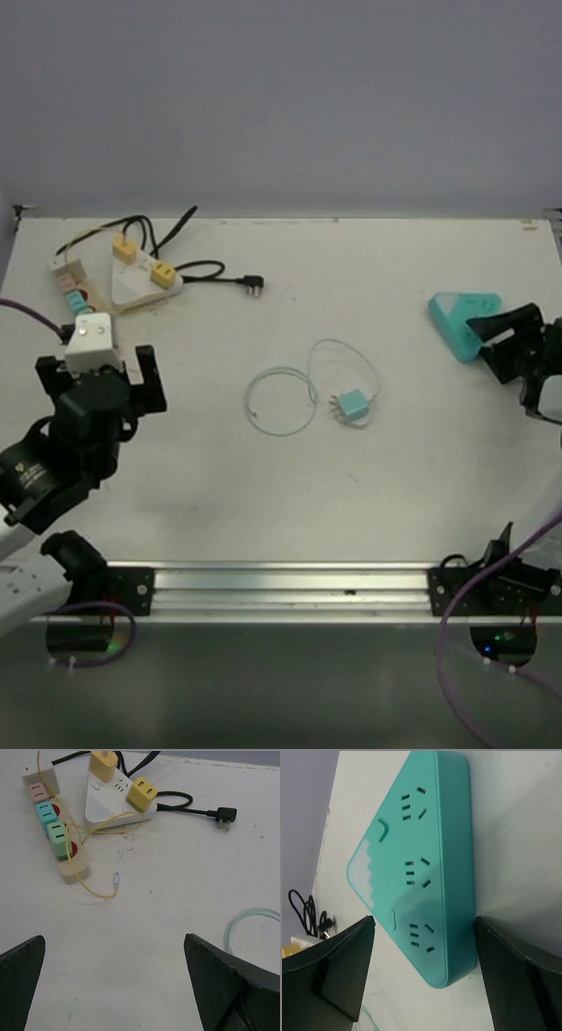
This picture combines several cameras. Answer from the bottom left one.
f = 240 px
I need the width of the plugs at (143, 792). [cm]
around 4.1 cm

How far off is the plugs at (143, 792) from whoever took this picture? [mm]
around 379 mm

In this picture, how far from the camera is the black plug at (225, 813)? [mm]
around 430 mm

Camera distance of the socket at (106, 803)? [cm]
around 40.9 cm

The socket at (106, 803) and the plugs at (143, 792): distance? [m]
around 0.069 m

